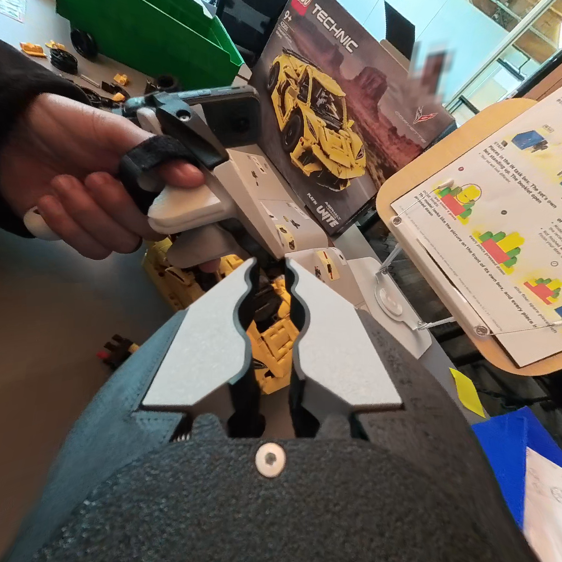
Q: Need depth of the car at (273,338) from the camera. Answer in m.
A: Depth: 0.254 m.
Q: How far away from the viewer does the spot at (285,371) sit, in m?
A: About 0.248 m from the camera.
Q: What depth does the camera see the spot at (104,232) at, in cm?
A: I'd estimate 16.1 cm.
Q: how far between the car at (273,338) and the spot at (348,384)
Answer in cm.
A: 19.0 cm or so.
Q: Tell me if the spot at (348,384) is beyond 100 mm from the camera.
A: No
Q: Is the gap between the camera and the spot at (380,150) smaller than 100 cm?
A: Yes
